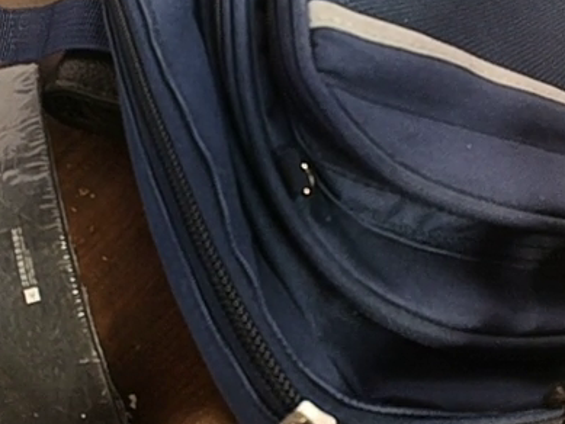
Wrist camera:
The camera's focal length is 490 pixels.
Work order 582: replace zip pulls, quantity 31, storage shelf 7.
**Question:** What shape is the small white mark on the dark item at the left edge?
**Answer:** The small white mark is roughly square.

**Question:** Give me the depth of pixel (2, 129).
**Answer:** 14.7 cm.

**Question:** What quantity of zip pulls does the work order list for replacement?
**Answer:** The work order lists 31 zip pulls for replacement.

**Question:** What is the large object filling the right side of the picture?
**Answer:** A dark blue bag

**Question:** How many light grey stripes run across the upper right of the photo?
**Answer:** One

**Question:** whether pixel (208, 70) is farther from the viewer than pixel (234, 334)
Answer yes or no.
**Answer:** Yes.

**Question:** How far is pixel (2, 129) to the point near (13, 344)?
**Answer:** 7.1 cm.

